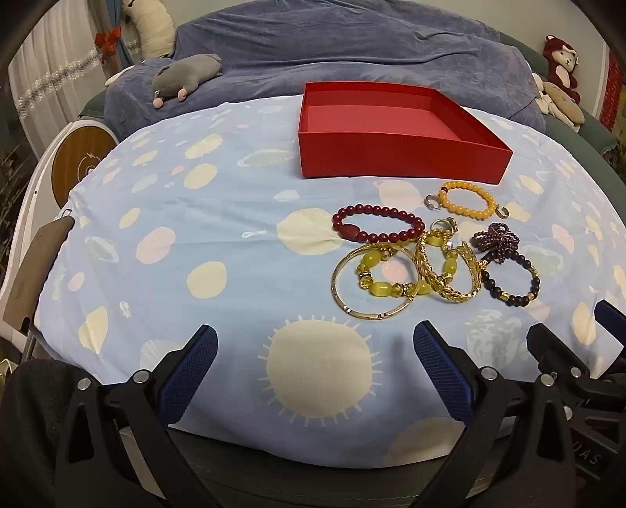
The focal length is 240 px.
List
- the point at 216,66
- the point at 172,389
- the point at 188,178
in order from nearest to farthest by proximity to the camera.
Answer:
the point at 172,389 → the point at 188,178 → the point at 216,66

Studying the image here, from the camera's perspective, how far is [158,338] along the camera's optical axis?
138mm

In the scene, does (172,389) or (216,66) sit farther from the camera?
(216,66)

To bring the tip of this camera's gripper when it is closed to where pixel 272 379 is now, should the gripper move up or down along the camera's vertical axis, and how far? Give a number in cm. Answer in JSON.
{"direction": "down", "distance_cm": 3.7}

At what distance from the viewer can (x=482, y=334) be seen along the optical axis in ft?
0.409

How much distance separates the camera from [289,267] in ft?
0.557

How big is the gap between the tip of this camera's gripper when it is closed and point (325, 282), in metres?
0.035

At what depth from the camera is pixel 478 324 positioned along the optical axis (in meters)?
0.130

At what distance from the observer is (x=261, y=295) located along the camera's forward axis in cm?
15.8

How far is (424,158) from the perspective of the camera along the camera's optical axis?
0.208 metres

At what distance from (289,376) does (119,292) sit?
0.164 metres

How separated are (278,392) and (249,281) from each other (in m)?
0.078

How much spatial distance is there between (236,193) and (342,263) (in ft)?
0.434

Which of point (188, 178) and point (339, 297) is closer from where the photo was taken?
point (339, 297)

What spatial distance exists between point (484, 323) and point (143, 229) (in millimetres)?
317

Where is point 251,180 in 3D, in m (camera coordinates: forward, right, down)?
(0.239, -0.065, -0.077)

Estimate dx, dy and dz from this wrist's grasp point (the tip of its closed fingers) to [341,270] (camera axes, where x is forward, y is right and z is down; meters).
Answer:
(0.035, 0.020, -0.023)

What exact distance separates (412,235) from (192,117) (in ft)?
1.698

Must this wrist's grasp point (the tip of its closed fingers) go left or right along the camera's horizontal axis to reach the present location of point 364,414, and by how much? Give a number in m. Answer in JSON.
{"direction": "right", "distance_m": 0.028}

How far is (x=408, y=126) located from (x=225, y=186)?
278 millimetres

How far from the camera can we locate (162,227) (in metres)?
0.208

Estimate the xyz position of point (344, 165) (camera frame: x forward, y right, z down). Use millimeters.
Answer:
(219, 29, -85)

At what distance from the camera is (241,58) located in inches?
38.79

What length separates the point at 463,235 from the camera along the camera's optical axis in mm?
179

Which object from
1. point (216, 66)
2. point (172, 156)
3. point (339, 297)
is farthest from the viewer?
point (216, 66)

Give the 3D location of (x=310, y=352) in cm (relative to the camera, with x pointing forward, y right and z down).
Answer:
(13.1, -0.2, 5.7)
